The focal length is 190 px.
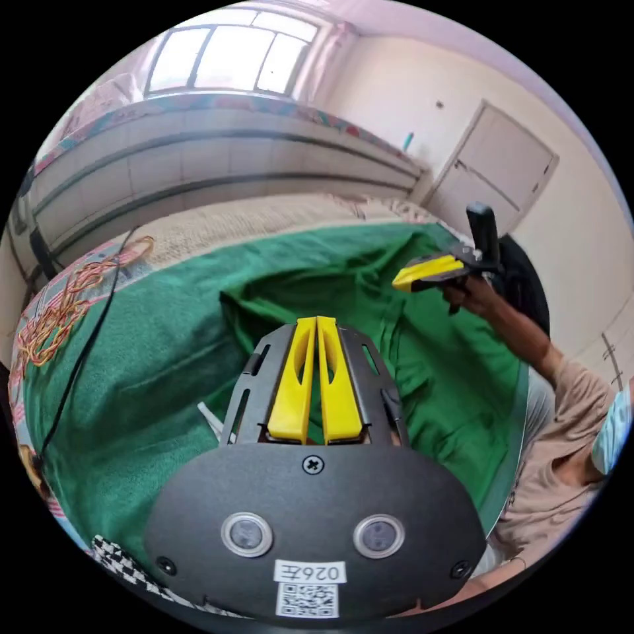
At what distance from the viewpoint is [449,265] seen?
7.73 inches

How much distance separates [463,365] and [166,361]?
1.499ft

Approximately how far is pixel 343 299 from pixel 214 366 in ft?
0.661

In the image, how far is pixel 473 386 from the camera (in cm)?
25.9

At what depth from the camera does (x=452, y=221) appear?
5.939ft

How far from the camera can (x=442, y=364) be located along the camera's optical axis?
0.262 metres

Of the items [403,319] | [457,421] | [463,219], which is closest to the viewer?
[457,421]

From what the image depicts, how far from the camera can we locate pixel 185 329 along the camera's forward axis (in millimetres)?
176

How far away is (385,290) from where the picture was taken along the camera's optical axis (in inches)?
12.68

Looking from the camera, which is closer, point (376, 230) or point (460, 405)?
point (460, 405)

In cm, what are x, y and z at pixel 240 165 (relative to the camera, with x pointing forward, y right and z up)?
(62.2, -36.0, 71.6)

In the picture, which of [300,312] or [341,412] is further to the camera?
[300,312]

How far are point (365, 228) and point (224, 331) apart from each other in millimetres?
433

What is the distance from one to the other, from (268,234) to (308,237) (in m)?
0.076

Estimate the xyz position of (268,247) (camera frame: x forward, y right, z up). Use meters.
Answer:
(0.291, -0.085, 0.126)

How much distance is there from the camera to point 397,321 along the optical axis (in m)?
0.283

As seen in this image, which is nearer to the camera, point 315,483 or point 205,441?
point 315,483

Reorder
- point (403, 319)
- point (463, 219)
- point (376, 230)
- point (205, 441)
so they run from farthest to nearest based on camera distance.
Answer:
1. point (463, 219)
2. point (376, 230)
3. point (403, 319)
4. point (205, 441)

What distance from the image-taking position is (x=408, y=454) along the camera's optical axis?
0.047 metres

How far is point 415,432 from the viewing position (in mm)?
171

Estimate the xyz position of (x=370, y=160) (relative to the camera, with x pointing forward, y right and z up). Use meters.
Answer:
(1.080, 0.402, 1.257)

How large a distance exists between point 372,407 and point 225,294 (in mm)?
207

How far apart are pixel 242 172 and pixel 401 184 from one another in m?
1.841
